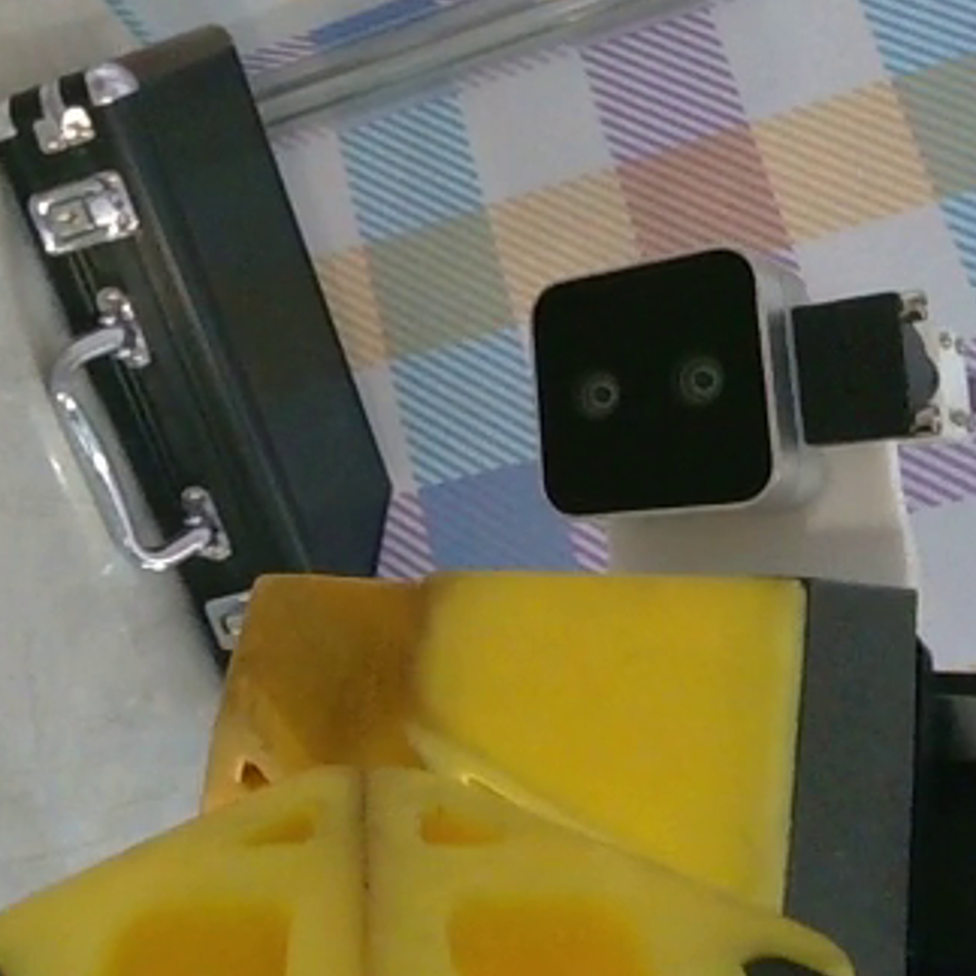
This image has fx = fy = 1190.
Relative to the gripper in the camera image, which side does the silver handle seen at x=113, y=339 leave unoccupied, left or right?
right
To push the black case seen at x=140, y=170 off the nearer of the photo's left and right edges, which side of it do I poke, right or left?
right
